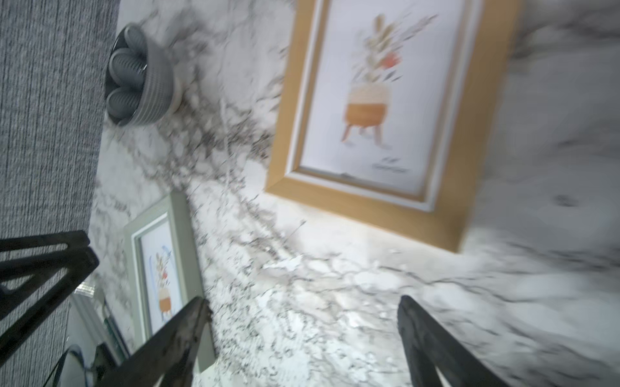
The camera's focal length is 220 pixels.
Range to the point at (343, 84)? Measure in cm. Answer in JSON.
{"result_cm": 17.8}
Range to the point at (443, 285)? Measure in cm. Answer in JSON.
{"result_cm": 13.9}
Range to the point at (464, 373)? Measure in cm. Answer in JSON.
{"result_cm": 5.6}
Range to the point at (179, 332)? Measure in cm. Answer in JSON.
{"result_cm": 7.5}
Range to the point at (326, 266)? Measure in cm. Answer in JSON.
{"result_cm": 18.2}
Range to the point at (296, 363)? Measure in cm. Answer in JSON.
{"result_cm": 19.2}
